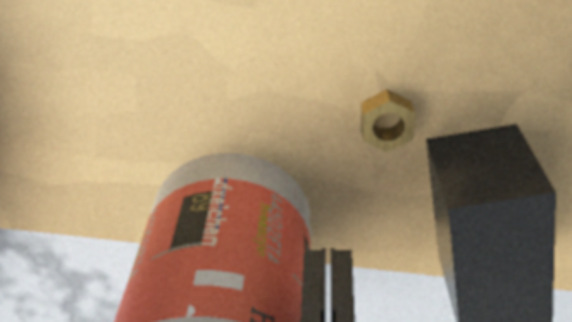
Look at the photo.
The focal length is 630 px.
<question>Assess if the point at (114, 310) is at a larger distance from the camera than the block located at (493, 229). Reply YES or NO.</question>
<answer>YES</answer>
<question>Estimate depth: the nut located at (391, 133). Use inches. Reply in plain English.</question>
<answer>Depth: 7.8 inches.</answer>
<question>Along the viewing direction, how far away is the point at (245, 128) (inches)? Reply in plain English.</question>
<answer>It's about 8.0 inches away.</answer>
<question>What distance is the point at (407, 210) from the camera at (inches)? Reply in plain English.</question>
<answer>The camera is 8.7 inches from the point at (407, 210).</answer>
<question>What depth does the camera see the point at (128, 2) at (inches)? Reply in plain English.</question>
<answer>Around 7.2 inches.</answer>
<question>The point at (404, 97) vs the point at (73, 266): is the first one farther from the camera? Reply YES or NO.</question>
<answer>NO</answer>
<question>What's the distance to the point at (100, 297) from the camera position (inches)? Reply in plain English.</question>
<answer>Around 9.9 inches.</answer>
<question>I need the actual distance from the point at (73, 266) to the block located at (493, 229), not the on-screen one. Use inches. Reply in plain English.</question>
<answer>Just about 6.1 inches.</answer>
